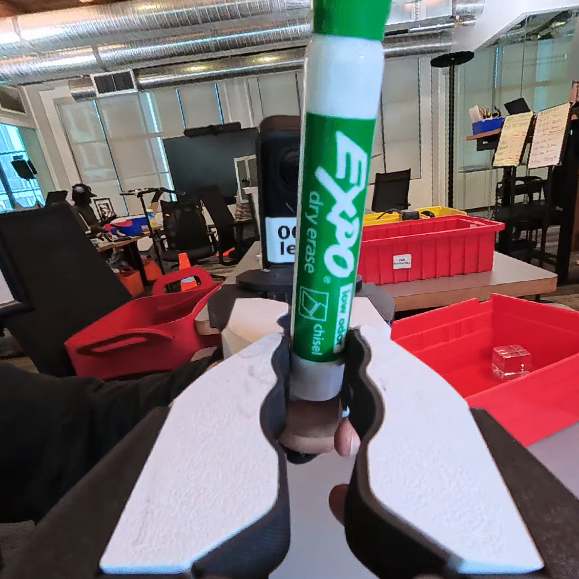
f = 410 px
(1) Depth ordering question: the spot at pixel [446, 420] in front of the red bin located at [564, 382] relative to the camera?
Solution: yes
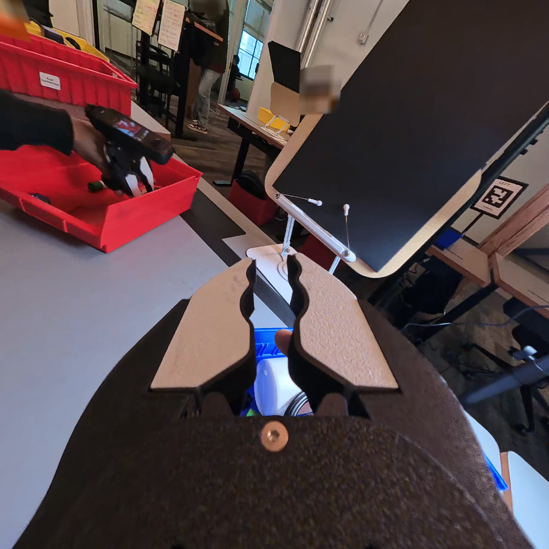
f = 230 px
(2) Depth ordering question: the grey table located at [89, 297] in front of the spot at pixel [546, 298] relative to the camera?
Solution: yes
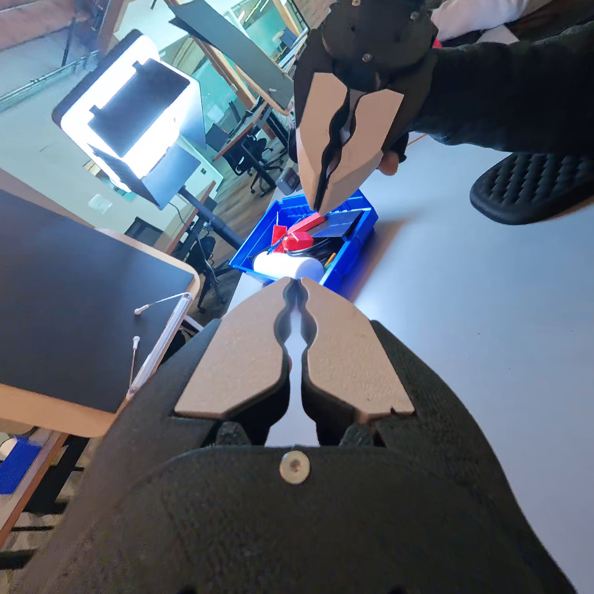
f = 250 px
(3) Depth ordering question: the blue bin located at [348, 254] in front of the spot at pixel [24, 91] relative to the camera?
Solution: yes
